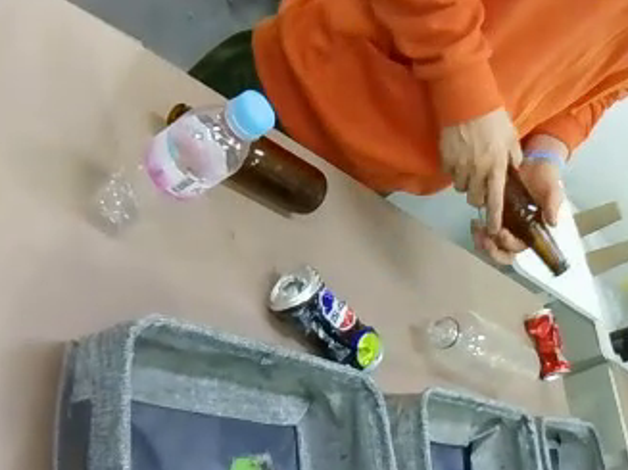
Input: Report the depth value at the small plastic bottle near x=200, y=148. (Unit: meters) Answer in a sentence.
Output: The small plastic bottle near x=200, y=148 sits 0.475m from the camera.
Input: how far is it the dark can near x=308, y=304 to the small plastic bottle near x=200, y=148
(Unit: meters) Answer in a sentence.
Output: The distance separating the dark can near x=308, y=304 and the small plastic bottle near x=200, y=148 is roughly 0.220m.
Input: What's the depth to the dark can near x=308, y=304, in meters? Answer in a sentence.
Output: Measured from the camera, the dark can near x=308, y=304 is 0.650m away.
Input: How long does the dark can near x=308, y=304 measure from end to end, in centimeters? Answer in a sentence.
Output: The physical length of the dark can near x=308, y=304 comes to roughly 12.8cm.
